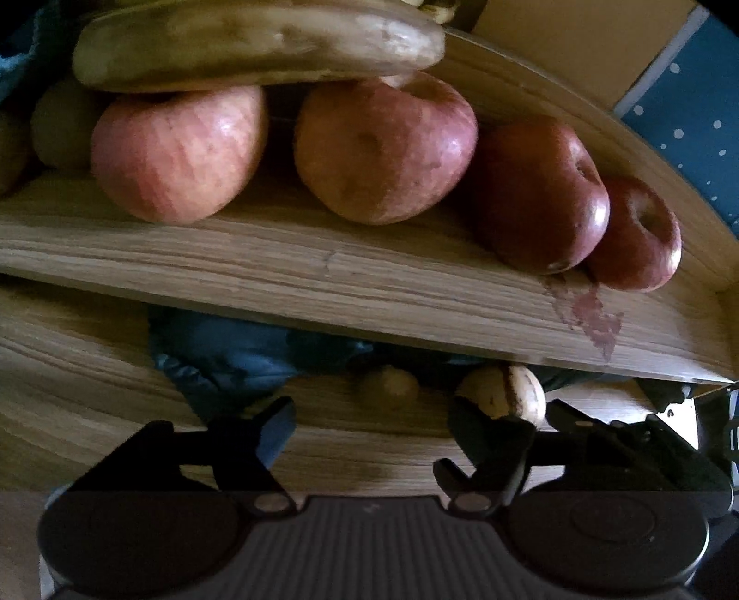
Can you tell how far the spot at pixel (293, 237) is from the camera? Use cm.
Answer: 12.5 centimetres
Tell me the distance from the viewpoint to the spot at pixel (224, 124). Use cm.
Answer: 8.2 centimetres
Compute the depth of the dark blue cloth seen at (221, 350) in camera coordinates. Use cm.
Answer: 13.3 centimetres
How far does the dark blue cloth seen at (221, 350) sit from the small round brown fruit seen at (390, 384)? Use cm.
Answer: 7.9 centimetres
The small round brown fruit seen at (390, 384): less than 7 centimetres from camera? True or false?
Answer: false
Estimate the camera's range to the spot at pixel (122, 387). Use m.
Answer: 0.143 metres
